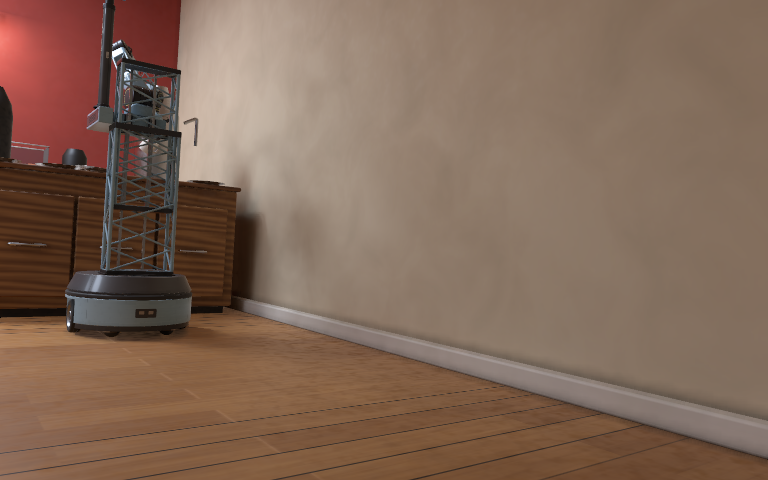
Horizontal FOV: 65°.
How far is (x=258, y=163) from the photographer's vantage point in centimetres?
436.1

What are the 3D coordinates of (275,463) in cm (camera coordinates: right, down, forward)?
(-24.5, 50.4, 135.2)

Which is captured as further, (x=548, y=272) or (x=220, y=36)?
(x=220, y=36)

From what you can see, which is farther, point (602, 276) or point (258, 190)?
point (258, 190)

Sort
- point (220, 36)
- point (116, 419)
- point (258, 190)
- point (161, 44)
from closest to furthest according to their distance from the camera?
point (116, 419), point (258, 190), point (220, 36), point (161, 44)

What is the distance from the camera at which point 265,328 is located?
138.52 inches

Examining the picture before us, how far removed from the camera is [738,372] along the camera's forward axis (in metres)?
1.688

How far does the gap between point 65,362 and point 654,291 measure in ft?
7.015

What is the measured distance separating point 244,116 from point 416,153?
2178 millimetres

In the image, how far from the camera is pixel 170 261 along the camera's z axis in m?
3.143

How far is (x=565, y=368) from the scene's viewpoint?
215.0cm

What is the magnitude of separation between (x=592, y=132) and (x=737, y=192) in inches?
21.33

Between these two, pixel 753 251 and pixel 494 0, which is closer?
pixel 753 251

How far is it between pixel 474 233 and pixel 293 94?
6.449 ft

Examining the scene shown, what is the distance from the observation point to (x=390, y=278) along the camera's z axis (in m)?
3.012

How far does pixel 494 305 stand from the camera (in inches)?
96.08

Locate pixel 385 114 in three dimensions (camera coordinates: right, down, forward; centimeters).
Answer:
(0.8, -65.4, 312.2)

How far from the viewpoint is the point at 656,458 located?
152.8 centimetres

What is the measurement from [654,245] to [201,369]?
66.17 inches

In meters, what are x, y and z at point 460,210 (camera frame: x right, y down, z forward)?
(0.336, -0.130, 2.631)

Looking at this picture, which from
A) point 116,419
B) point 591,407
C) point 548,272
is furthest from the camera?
point 548,272

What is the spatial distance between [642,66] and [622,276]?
0.695 meters

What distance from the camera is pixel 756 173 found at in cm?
167.8
